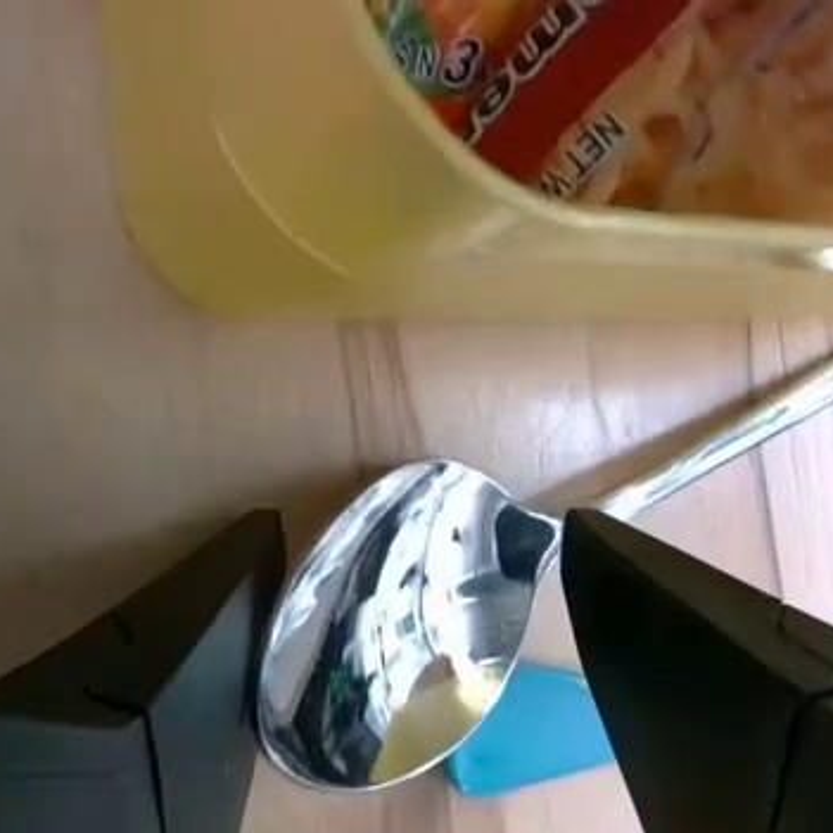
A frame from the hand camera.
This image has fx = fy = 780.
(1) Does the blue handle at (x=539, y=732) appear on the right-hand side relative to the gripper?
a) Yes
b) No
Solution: a
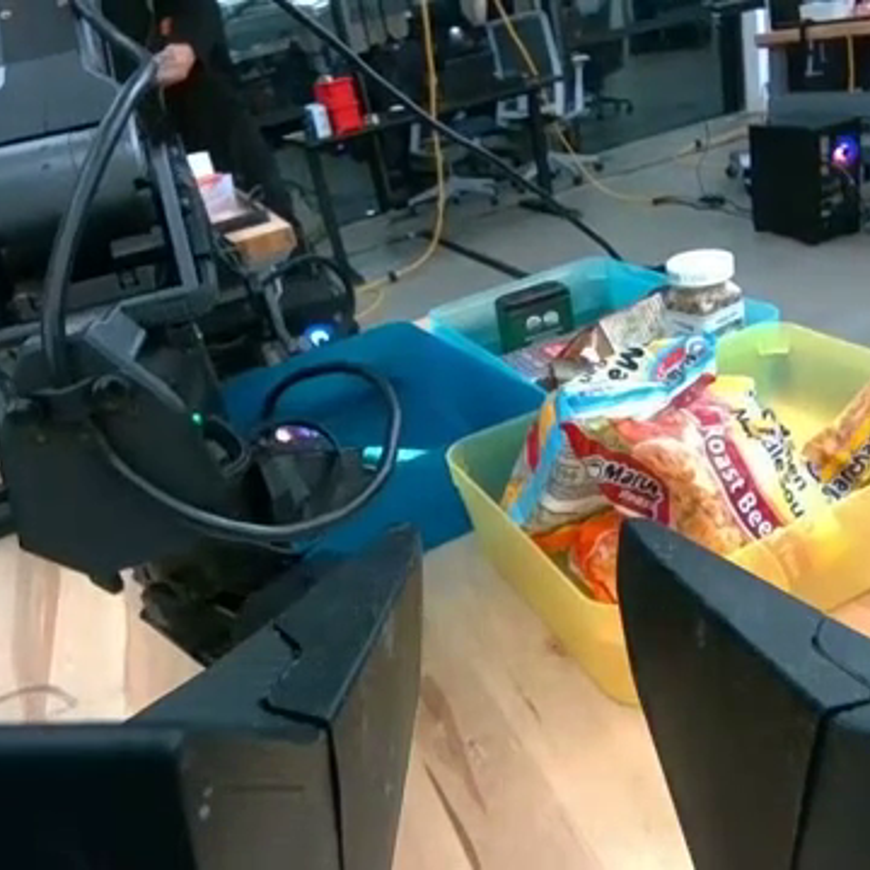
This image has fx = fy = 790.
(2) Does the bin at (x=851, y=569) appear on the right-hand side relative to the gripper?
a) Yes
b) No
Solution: a
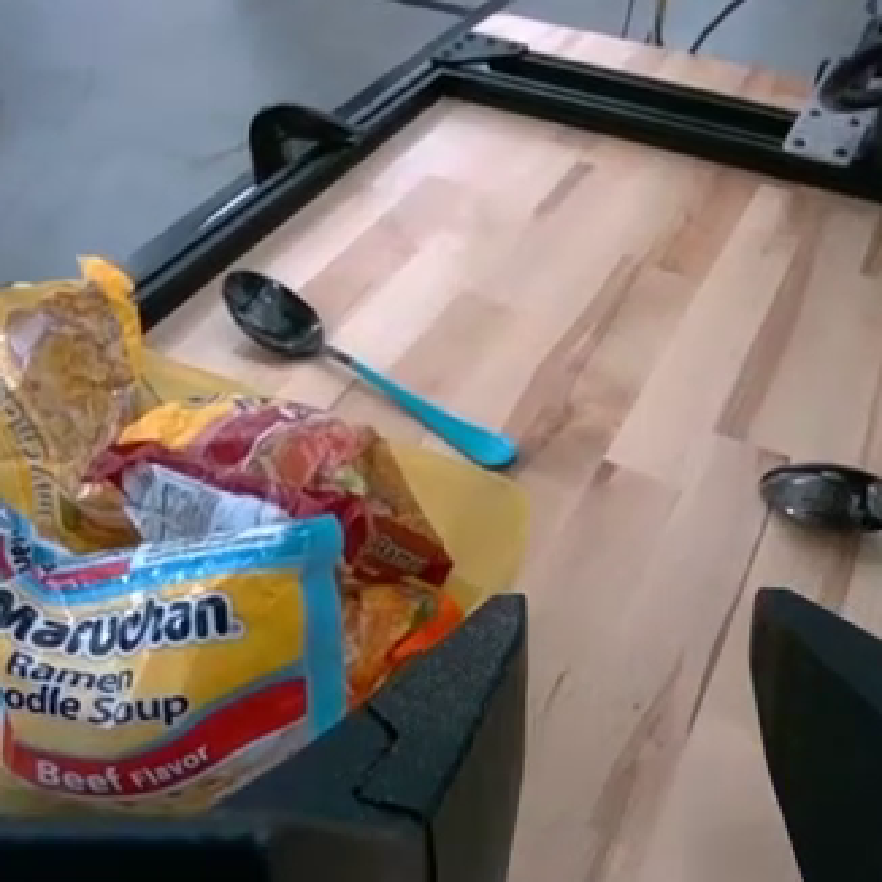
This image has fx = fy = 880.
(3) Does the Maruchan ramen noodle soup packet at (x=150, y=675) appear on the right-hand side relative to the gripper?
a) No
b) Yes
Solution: a
